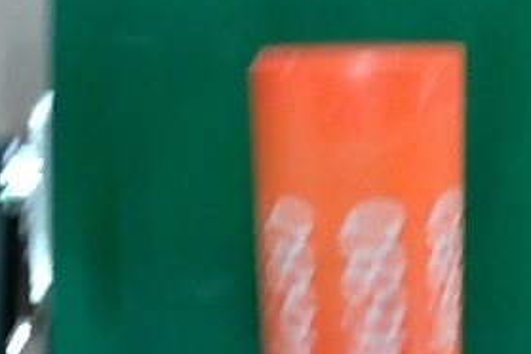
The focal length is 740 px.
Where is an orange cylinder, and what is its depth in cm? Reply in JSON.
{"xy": [356, 120], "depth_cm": 15.2}
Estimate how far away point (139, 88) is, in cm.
17.1
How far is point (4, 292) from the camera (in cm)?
19.4
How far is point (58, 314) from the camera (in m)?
0.177
